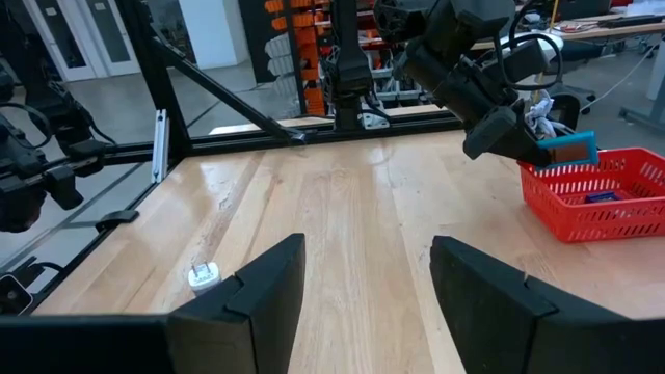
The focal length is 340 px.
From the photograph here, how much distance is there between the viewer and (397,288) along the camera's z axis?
0.34 m

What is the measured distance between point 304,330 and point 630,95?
12.242 feet

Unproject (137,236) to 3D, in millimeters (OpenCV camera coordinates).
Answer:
(-282, 66, 483)

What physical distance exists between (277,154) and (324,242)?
12.68 inches

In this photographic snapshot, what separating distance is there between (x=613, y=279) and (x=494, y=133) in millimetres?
176

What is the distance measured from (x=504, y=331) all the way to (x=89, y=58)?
601.3cm

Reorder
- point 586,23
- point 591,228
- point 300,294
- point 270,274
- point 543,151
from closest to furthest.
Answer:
point 270,274 < point 300,294 < point 591,228 < point 543,151 < point 586,23

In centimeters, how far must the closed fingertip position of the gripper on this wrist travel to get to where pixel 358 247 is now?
29.6

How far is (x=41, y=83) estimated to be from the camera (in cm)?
66.0

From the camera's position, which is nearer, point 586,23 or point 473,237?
point 473,237

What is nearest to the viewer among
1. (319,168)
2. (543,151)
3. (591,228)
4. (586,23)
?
(591,228)

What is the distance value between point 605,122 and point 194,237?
304.7cm

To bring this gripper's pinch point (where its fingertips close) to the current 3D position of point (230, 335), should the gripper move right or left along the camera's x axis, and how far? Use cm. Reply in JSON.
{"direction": "left", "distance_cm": 2.6}

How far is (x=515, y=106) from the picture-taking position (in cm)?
37.6

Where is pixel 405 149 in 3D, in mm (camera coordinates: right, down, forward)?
(135, -77, 630)

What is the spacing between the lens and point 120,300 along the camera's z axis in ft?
1.21

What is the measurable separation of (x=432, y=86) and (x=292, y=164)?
32.0 cm

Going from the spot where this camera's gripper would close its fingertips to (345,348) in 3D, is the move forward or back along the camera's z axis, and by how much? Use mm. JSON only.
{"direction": "forward", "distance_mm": 178}

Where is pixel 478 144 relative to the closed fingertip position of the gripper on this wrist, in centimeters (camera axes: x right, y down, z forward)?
(13.5, -6.4, 22.7)

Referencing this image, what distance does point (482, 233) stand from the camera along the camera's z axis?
1.297ft

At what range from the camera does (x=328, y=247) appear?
407mm

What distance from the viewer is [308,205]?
0.50 m

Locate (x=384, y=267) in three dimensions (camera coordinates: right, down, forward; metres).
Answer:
(0.056, 0.084, 0.365)

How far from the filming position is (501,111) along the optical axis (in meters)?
0.33

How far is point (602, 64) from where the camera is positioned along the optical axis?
12.100 feet

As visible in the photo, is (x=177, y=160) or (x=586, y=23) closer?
(x=177, y=160)

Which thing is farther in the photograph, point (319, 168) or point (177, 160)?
point (177, 160)
